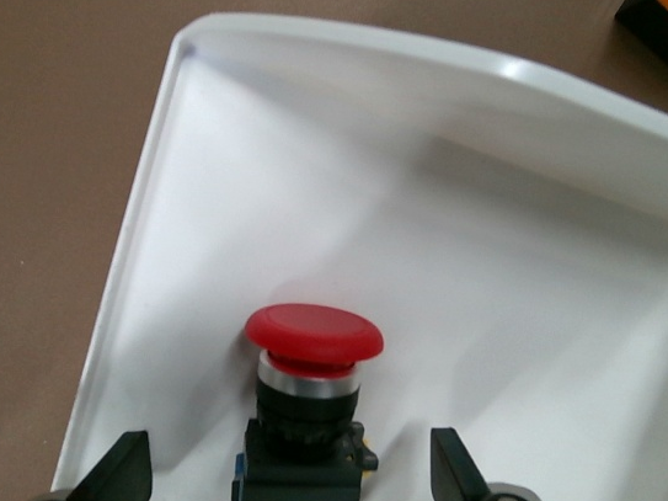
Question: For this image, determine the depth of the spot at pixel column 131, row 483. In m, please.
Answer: 0.130

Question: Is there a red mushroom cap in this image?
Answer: yes

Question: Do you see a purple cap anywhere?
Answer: no

